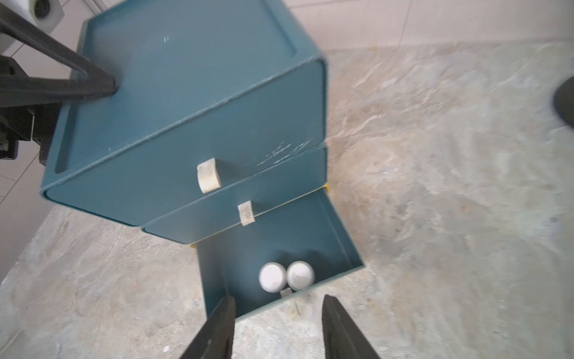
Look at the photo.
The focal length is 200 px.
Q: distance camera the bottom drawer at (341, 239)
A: about 27.8 cm
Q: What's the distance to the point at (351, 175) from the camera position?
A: about 31.9 cm
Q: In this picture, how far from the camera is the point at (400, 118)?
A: about 33.8 cm
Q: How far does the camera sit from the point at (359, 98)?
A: about 37.3 cm
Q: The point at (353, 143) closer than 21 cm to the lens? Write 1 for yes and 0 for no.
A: 0
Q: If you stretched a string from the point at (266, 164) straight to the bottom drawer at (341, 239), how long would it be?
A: about 16.9 cm
